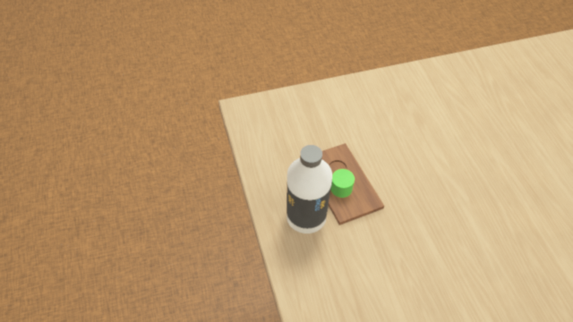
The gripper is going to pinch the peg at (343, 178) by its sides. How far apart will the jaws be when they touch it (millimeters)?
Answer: 36
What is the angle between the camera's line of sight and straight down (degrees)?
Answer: 36
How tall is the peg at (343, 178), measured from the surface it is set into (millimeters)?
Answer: 29
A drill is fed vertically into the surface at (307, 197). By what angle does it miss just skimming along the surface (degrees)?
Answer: 1
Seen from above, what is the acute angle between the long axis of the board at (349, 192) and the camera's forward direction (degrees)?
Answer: 24
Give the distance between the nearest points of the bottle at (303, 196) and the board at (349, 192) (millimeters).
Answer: 8
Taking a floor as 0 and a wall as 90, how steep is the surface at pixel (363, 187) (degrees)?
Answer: 0
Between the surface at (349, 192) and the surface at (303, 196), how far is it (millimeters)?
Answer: 134
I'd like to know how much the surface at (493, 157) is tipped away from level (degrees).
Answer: 0
